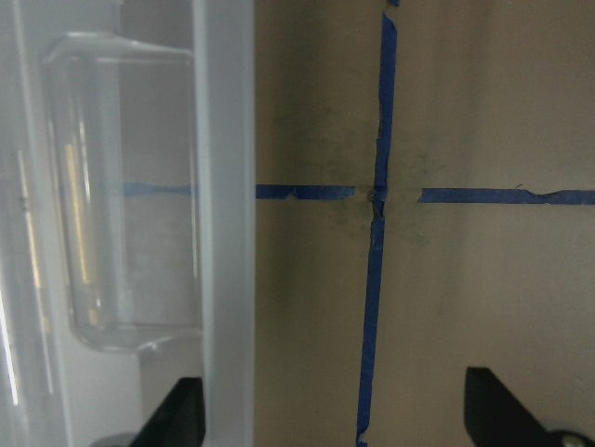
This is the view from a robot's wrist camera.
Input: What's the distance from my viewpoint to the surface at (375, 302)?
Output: About 0.315 metres
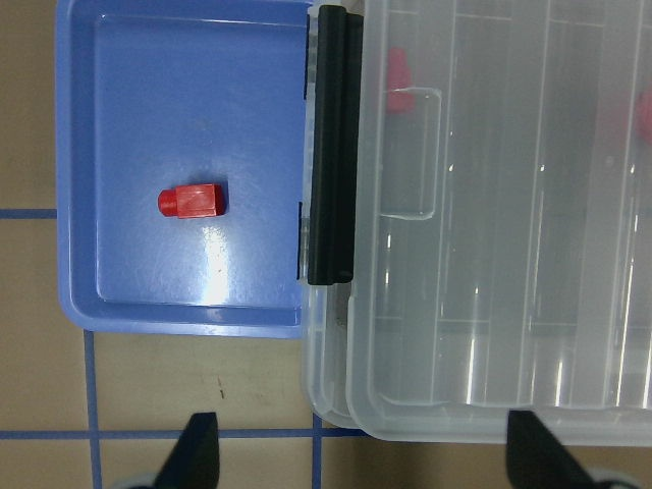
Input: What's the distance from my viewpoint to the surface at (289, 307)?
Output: About 0.487 metres
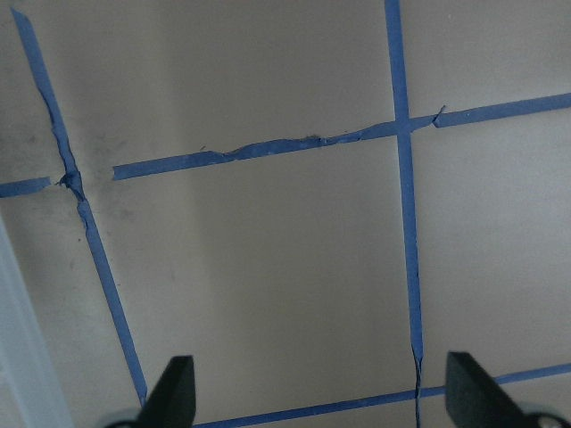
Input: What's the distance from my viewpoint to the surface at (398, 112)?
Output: About 0.289 metres
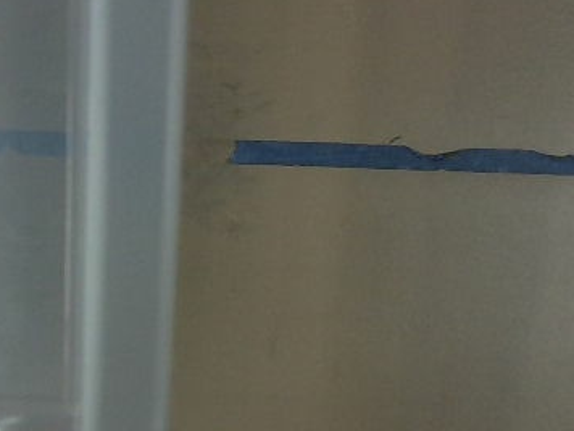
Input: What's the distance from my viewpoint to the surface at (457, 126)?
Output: About 0.308 metres
